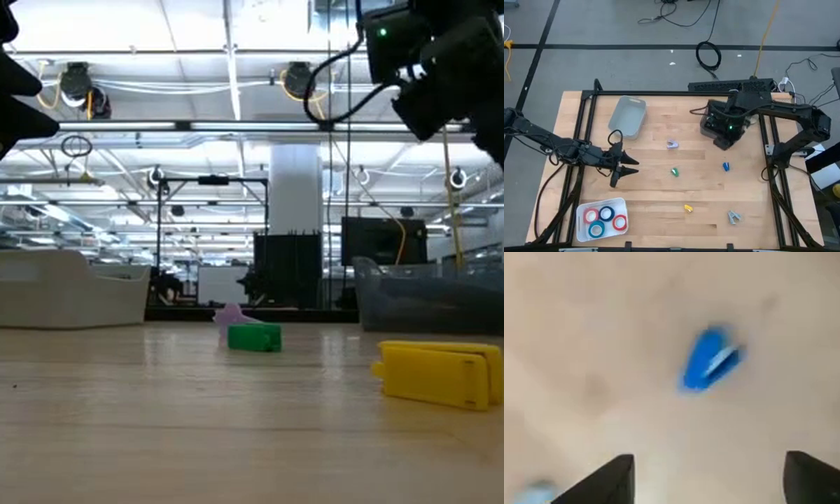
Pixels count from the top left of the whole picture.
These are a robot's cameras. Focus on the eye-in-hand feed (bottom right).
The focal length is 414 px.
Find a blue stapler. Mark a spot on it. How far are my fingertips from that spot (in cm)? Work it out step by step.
Where the fingertips would meet: at (708, 469), depth ≈ 10.9 cm
Blue stapler: at (705, 358), depth ≈ 24.1 cm
Forward = object depth − fingertip depth = 24.1 − 10.9 = 13.2 cm
Right of the fingertips ≈ 1.1 cm
Down from the fingertips ≈ -4.2 cm
Total distance = √(forward² + right² + down²) = √(13.2² + 1.1² + (-4.2)²) = 13.9 cm
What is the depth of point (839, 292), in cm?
21.7
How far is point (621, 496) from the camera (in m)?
0.09
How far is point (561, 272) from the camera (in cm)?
24.9
